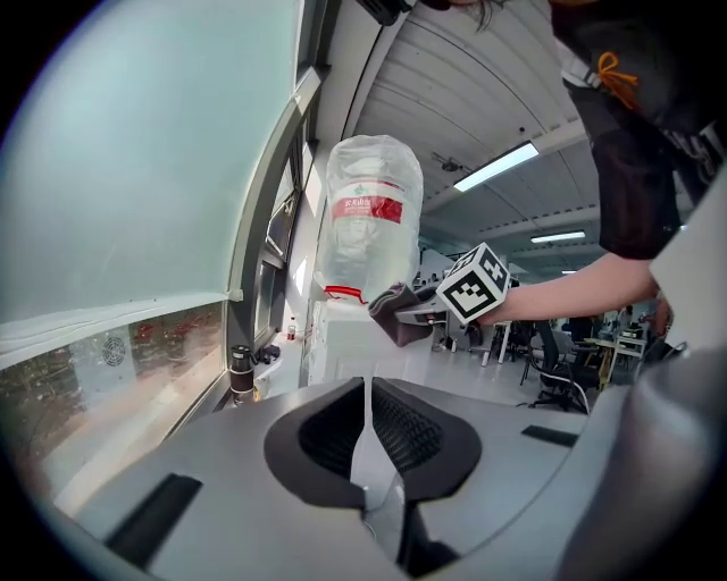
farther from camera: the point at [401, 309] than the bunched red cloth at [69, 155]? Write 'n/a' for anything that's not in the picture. n/a
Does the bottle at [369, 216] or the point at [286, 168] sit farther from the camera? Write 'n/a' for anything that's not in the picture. the point at [286, 168]
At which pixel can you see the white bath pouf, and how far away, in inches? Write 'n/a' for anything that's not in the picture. n/a
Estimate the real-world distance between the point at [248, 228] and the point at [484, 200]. 136.5in
